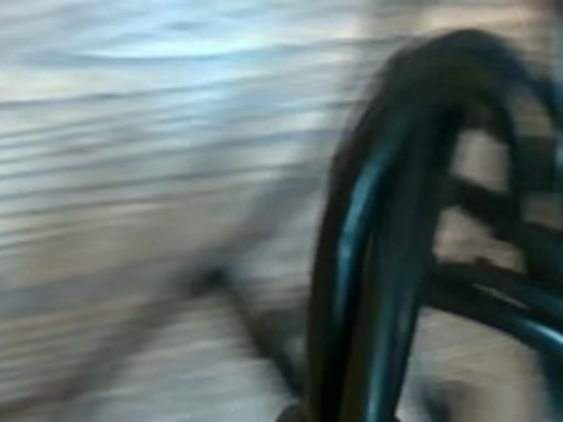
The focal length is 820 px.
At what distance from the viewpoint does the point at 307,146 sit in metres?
0.29

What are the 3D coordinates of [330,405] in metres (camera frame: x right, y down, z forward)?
(0.005, 0.018, 0.076)

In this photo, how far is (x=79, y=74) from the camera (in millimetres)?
278

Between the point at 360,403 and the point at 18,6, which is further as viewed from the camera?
the point at 18,6

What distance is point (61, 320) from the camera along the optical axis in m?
0.28

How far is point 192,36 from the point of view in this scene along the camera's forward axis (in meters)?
0.28

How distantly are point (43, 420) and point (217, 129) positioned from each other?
11.3 centimetres

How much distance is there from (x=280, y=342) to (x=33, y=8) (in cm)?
14.1

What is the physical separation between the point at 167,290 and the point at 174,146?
49mm

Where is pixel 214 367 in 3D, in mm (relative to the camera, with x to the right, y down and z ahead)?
(-22, 54, 292)

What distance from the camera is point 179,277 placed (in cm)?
28.8

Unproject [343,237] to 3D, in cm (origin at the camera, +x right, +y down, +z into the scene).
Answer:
(0.6, 0.2, 7.7)

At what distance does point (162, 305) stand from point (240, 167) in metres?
0.05

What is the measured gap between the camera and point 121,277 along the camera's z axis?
11.18 inches

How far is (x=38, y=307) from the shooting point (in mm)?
280

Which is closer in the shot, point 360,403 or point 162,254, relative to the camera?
point 360,403

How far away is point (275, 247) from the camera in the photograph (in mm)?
293

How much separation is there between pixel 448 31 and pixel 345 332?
0.806 ft

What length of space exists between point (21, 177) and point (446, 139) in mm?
222

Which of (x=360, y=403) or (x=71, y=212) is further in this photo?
(x=71, y=212)

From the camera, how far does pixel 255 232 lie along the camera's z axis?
292 mm
